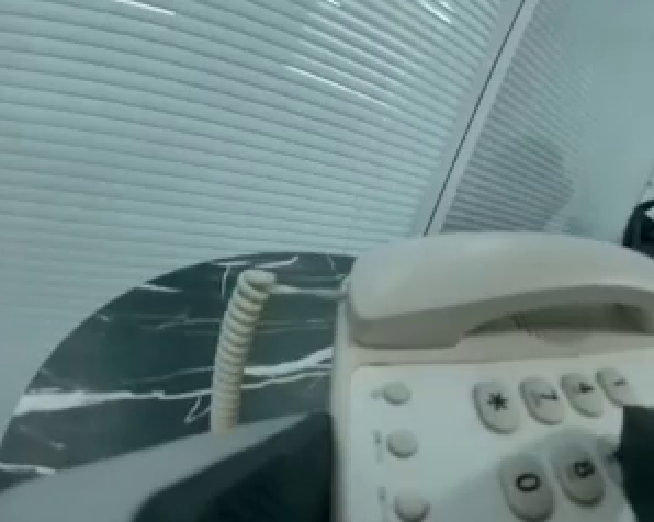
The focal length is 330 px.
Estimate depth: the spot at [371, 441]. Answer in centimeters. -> 8.4 centimeters.
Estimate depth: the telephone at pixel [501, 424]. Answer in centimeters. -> 8.0 centimeters.
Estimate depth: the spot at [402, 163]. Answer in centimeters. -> 60.1 centimeters.
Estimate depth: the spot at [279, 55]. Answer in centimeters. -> 46.3 centimeters.
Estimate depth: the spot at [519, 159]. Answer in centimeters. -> 66.9 centimeters.
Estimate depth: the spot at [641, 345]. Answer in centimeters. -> 8.6 centimeters.
